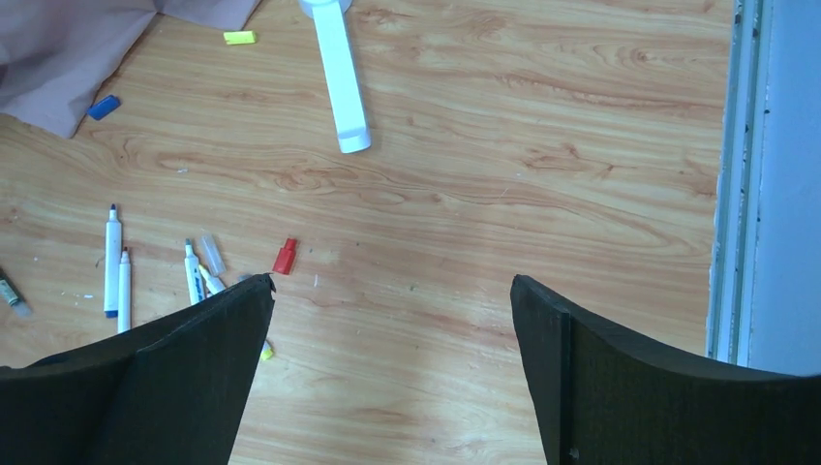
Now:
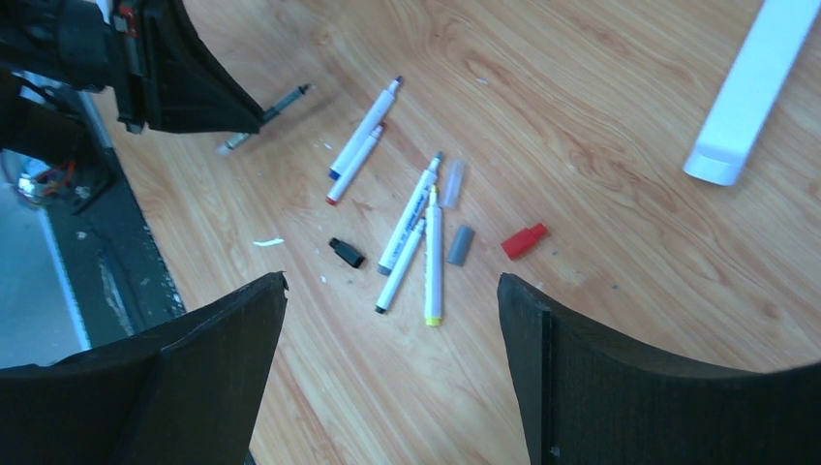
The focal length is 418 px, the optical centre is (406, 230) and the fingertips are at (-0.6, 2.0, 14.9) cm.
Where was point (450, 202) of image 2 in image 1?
[220, 268]
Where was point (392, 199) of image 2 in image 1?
[175, 296]
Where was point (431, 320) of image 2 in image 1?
[265, 354]
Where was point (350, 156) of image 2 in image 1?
[115, 290]
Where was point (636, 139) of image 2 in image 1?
[308, 148]
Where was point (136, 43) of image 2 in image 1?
out of view
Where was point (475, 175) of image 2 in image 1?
[224, 238]
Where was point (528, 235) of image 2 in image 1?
[285, 252]
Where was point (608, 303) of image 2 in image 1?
[360, 256]
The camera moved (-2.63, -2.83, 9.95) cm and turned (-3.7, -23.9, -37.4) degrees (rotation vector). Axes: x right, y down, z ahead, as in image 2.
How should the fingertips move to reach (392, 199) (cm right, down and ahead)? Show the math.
Same point in image 1: (175, 296)
Lens distortion: small, but the point shifts too little to triangulate reliably
Depth ≈ 35.8 cm
Right of the camera = (x − centre x) × depth ÷ focal length = (392 − 406) × 35.8 ÷ 418 = -1.2 cm
Down from the camera = (y − centre y) × depth ÷ focal length = (199 − 230) × 35.8 ÷ 418 = -2.7 cm
Offset = (right, down, depth) − fingertips = (-1.2, -2.7, 35.8) − (-0.6, 2.0, 14.9) = (-0.6, -4.7, 20.9) cm
Between the fingers? no
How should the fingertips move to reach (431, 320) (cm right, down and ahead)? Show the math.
Same point in image 1: (265, 354)
Lens distortion: small
Corrected for the turn = (265, 354) rotated by (3.7, 23.9, 37.4) degrees = (400, 270)
Disparity in y = 270 − 320 = -50 px
Pixels from centre = 270 − 230 = 40 px
Depth = (focal length × move down − pixels from centre × move ahead) ÷ disparity = (418 × (-2.83) − 40 × 9.95) ÷ (-50) = (-1182.94 − 398) ÷ (-50) = -1580.94 ÷ (-50) = 31.6 cm
Right of the camera = (x − centre x) × depth ÷ focal length = (431 − 406) × 31.6 ÷ 418 = 1.9 cm
Down from the camera = (y − centre y) × depth ÷ focal length = (320 − 230) × 31.6 ÷ 418 = 6.8 cm
Offset = (right, down, depth) − fingertips = (1.9, 6.8, 31.6) − (-0.6, 2.0, 14.9) = (2.5, 4.8, 16.7) cm
Between the fingers? no
